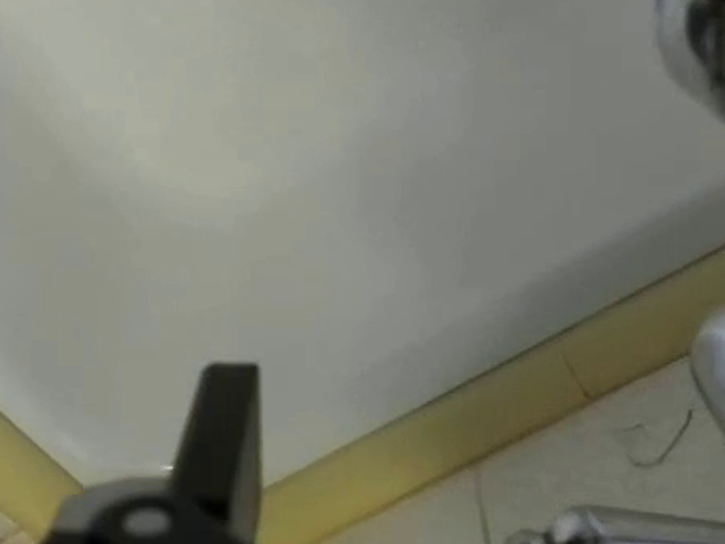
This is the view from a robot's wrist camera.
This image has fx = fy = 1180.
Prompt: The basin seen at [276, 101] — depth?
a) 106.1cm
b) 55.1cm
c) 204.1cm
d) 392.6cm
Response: b) 55.1cm

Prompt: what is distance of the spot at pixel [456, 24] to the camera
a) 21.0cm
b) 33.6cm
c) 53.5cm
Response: c) 53.5cm

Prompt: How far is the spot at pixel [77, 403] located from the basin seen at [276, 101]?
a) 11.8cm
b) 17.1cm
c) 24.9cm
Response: b) 17.1cm

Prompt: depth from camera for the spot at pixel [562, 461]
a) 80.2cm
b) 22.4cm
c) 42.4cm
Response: c) 42.4cm

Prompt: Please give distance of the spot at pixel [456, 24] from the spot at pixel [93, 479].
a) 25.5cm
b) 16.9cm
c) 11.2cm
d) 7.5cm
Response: a) 25.5cm

